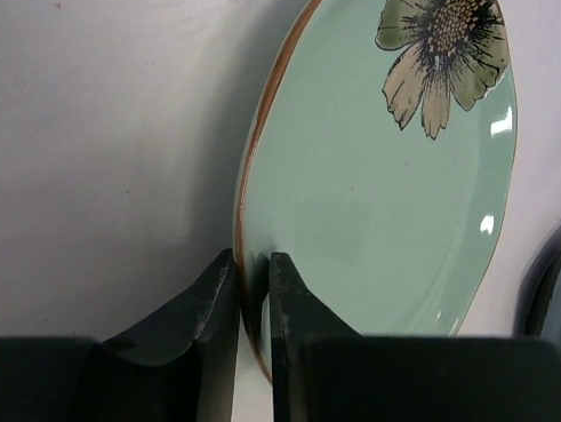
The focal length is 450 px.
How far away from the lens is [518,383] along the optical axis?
0.105 feet

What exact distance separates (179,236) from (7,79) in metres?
0.059

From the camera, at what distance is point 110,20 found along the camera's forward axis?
105mm

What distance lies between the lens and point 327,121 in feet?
0.520

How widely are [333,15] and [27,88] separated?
9.7cm

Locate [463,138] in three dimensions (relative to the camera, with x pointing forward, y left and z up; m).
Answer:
(0.231, -0.094, 0.037)

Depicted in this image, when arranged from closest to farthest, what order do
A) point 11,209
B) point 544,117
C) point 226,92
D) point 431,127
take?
point 11,209
point 226,92
point 431,127
point 544,117

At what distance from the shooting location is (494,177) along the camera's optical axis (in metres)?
0.259

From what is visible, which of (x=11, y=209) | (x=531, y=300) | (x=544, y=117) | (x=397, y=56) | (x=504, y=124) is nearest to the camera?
(x=11, y=209)

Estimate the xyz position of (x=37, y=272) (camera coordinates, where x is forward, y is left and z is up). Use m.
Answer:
(0.106, 0.059, -0.015)

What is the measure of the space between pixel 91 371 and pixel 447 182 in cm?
22.0

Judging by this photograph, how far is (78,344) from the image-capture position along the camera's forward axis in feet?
0.115

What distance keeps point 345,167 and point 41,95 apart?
0.107 meters

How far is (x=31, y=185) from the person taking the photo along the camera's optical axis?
10.1cm

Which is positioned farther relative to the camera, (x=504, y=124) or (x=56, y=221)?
(x=504, y=124)

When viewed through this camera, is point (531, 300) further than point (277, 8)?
Yes

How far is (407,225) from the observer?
0.213 metres

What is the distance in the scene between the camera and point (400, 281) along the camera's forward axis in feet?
0.719

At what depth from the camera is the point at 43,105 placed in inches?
3.91

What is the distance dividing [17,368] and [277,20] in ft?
0.426

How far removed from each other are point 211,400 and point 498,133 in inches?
8.97

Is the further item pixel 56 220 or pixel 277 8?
pixel 277 8

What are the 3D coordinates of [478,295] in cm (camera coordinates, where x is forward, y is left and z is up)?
(30.5, -13.4, -5.8)
